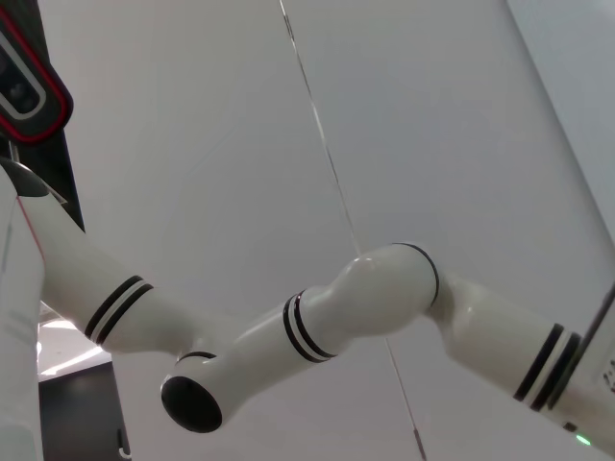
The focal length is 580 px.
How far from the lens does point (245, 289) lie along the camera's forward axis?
35.51 inches

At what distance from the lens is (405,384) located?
877mm

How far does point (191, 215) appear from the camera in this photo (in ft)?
3.04

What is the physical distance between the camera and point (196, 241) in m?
0.92

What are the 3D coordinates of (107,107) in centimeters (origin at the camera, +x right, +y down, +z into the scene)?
(-33.9, -20.5, 96.1)

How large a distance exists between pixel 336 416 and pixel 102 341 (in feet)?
1.40

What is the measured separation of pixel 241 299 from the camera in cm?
89.9

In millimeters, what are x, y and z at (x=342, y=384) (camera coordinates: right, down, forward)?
(43, 229, 876)

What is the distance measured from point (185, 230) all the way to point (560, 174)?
0.61 metres

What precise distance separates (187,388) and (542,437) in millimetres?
591

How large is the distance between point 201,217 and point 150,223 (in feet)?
0.26

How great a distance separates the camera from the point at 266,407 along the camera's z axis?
0.87 metres

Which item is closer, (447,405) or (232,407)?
(232,407)

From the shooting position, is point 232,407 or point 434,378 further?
point 434,378

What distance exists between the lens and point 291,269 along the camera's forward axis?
91.0 cm

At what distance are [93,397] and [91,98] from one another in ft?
6.15

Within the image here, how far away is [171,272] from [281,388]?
24.6 cm

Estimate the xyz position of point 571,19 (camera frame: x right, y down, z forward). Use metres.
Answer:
(0.390, -0.323, 0.892)

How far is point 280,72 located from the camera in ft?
3.20

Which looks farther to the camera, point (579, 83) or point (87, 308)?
point (579, 83)

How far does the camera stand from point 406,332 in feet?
2.93
